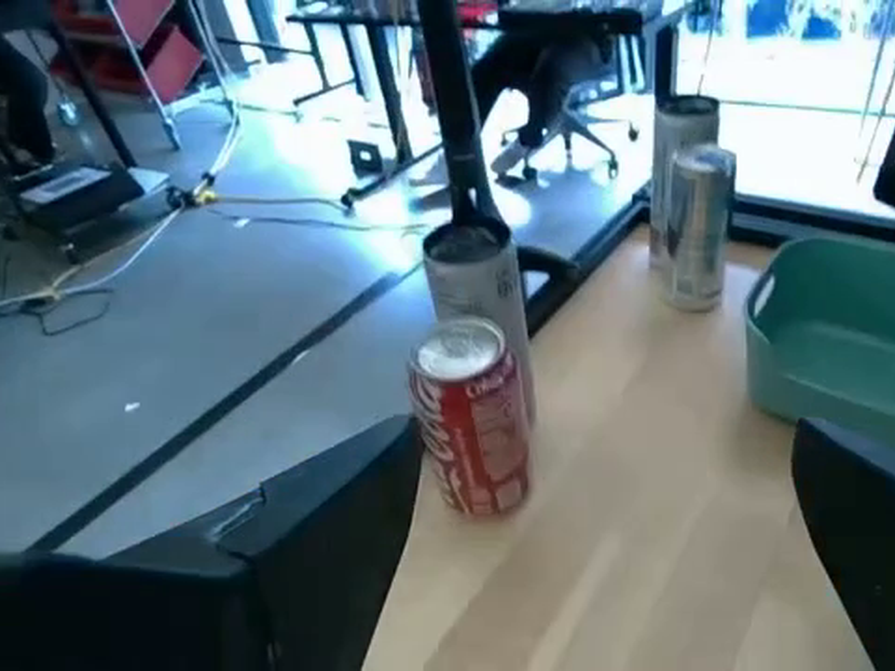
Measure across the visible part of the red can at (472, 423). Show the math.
True size ≈ 12.7 cm
Opposite edges: (454, 320), (488, 513)
Size in the image = √((488 - 454)² + (513 - 320)²) = 196 px
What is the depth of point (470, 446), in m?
0.35
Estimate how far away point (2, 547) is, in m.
1.47
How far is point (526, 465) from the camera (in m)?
0.39
